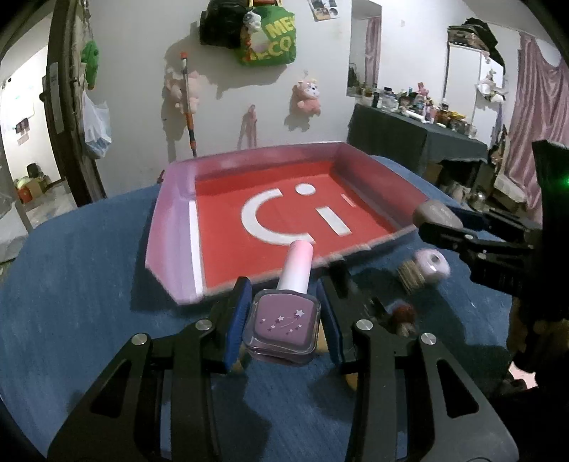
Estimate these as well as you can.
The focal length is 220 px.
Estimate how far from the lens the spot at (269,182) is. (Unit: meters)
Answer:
0.373 m
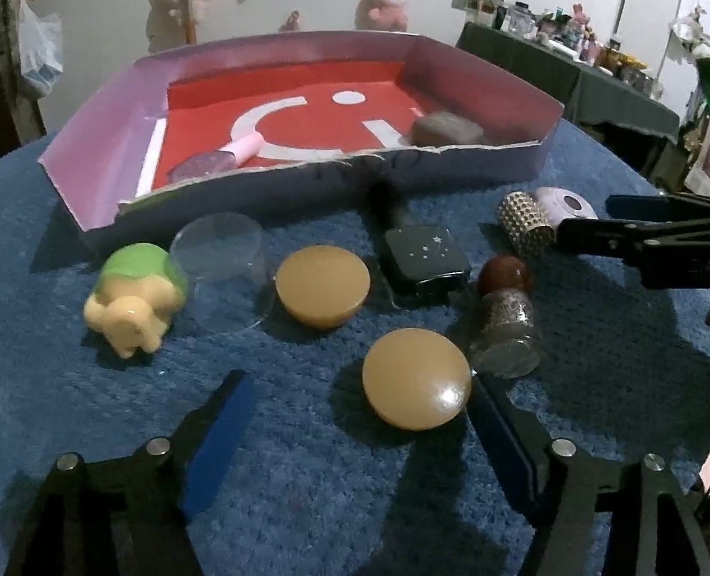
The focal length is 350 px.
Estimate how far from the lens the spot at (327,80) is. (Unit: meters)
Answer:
0.317 m
